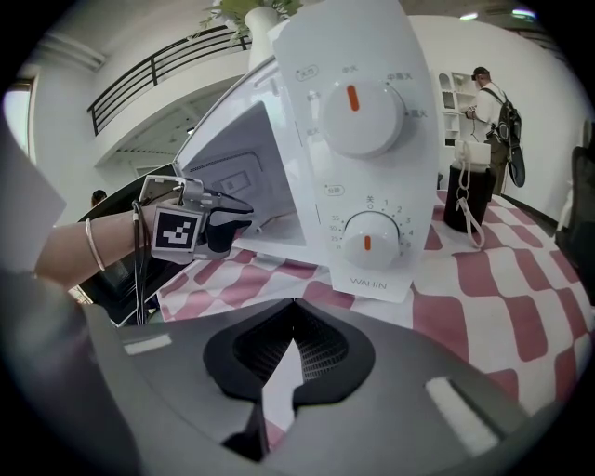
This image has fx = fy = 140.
Query: How far is point (x=402, y=206) from where the picture was taken in centimetres? Return JSON.
Result: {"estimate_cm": 7.1}
Query: what is distance of point (x=376, y=231) to the camera
[centimetres] Return JSON.
Result: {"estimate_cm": 7.5}
Query: How far is point (x=221, y=127) to point (x=284, y=178) in centimetres? Return JSON.
Result: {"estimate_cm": 32.1}
Query: hey which is further back, point (x=259, y=164) or point (x=221, y=127)
Return JSON.
Result: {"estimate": "point (x=259, y=164)"}
Query: Can you tell how far point (x=284, y=178) is from the camera in centimetres? Return JSON.
Result: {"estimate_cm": 44.7}
Query: How far off is point (x=272, y=124) from whoever took this picture in centimetres? Return JSON.
Result: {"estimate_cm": 10.8}
Query: What's the camera depth reading for point (x=391, y=285) in centimetres? Return JSON.
Result: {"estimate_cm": 10.8}
Query: How far does point (x=391, y=285) sit from point (x=402, y=206) in centimetres? Return JSON.
Result: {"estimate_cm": 7.6}
